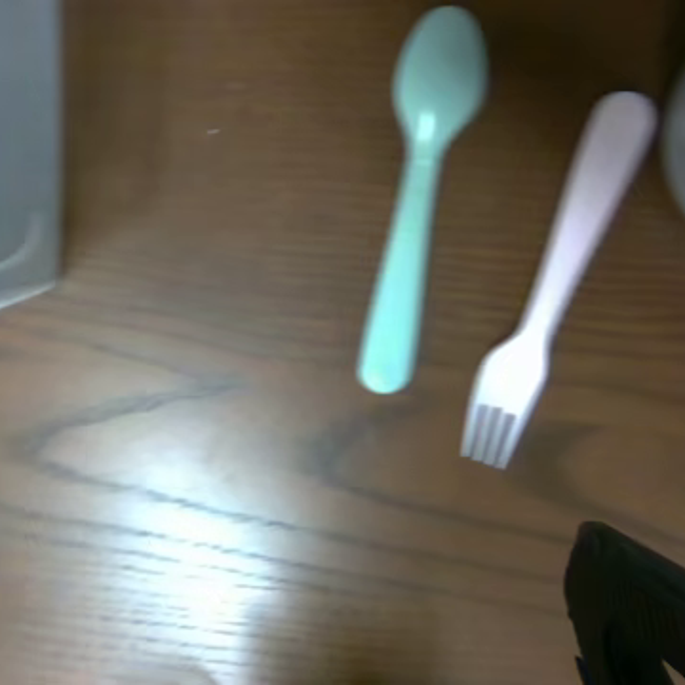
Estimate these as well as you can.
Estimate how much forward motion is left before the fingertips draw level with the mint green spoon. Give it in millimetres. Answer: 196 mm.
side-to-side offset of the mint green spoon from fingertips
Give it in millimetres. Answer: Right by 70 mm.
